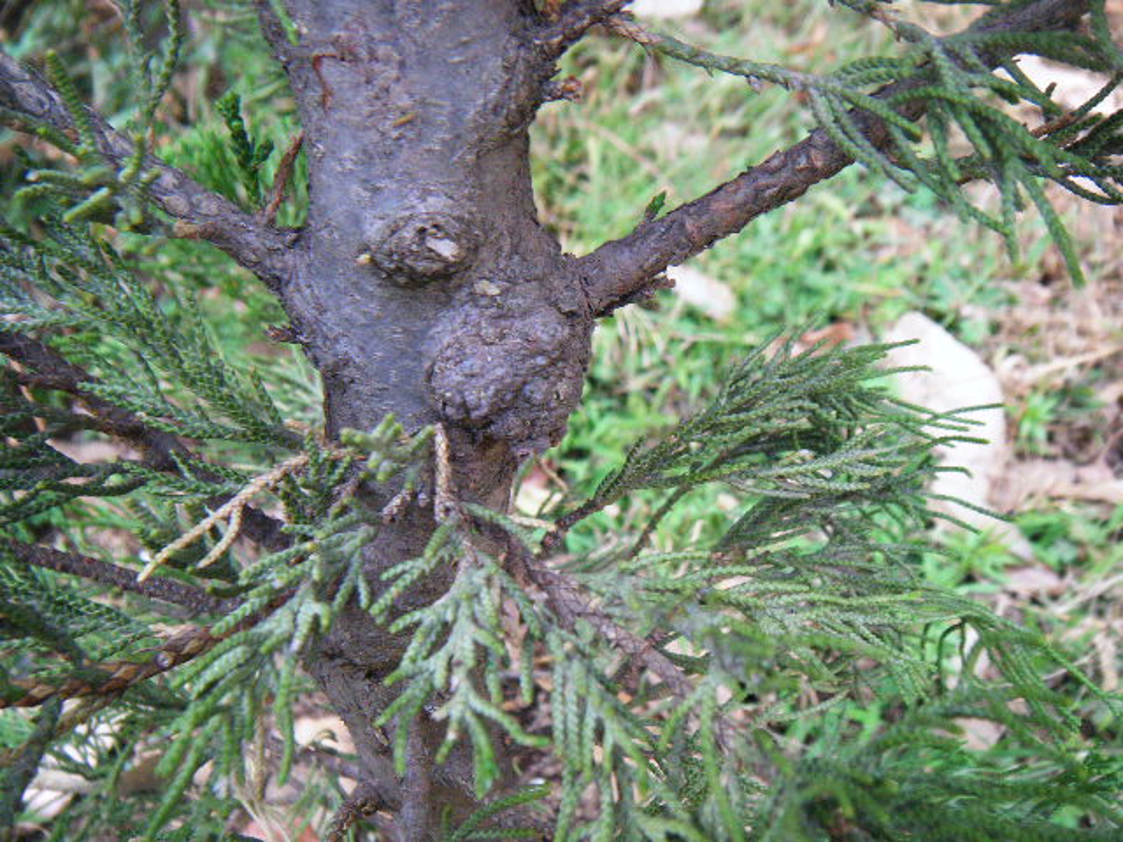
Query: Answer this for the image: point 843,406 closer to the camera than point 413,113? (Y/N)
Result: N
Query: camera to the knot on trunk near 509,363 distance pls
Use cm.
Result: 30.1cm
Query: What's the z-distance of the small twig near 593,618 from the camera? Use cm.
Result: 28.9cm
